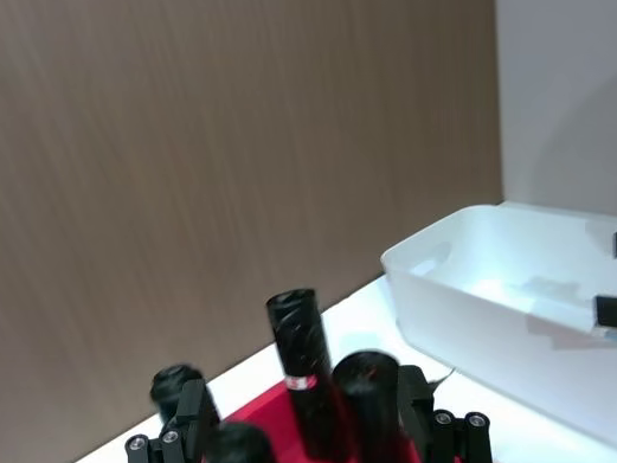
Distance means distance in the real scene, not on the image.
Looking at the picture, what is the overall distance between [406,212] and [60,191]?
1.673 feet

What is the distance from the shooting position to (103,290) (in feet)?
1.591

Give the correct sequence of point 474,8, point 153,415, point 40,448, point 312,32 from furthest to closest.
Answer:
point 474,8 → point 312,32 → point 153,415 → point 40,448

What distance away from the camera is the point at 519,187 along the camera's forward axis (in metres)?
0.889

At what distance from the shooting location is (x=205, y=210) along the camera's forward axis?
542mm

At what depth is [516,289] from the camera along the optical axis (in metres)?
0.625

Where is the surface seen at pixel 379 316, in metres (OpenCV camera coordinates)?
(0.098, 0.118, 0.652)

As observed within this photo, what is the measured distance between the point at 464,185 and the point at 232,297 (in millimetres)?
480

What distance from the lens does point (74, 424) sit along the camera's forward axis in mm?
488

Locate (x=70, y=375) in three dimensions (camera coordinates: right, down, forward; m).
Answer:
(-0.252, 0.153, 0.477)

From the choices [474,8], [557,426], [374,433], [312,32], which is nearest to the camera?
[374,433]

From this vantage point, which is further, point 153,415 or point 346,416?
point 153,415

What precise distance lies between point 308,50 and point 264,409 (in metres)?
0.424

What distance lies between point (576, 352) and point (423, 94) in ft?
1.511

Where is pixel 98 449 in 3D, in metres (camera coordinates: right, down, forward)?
(-0.238, 0.247, 0.511)

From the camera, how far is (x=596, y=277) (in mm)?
549

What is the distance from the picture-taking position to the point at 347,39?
2.033ft

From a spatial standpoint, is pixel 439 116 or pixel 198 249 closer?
pixel 198 249

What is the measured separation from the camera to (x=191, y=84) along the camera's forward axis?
505 mm

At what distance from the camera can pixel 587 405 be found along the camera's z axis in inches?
15.86

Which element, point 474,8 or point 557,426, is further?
point 474,8

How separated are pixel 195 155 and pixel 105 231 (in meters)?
0.129

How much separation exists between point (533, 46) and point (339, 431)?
0.682 m
